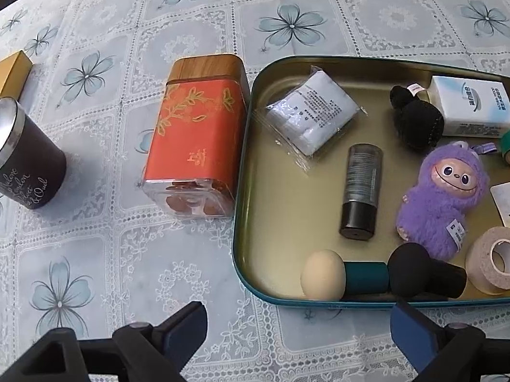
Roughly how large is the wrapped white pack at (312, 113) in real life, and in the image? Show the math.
Physical size: about 5.1 cm
Edges: (291, 90), (333, 136)
Size in pixels = sqrt((333 - 291)^2 + (136 - 90)^2) = 62 px
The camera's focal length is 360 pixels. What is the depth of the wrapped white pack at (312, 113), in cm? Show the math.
Depth = focal length * physical size / size in pixels = 360 * 5.1 / 62 = 29.6 cm
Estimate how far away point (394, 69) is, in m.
0.301
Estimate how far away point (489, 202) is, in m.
0.280
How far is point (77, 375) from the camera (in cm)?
6.6
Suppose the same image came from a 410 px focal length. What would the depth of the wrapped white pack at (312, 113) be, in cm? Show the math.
Depth = focal length * physical size / size in pixels = 410 * 5.1 / 62 = 33.7 cm
